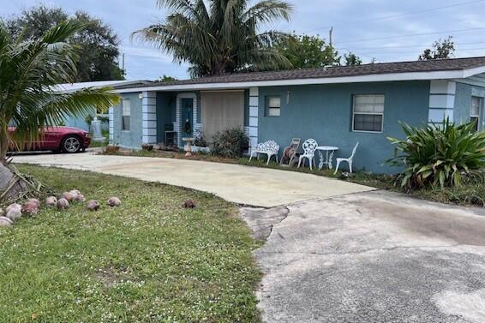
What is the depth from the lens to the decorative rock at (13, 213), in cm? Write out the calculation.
Edges: (13, 203), (13, 221)
Physical size across the view ≈ 23.1 cm
Size in the image = 221 - 203 = 18 px
Focal length ≈ 410 px
Depth = focal length · physical size / size in the image = 410 · 23.1 / 18 = 526.2 cm
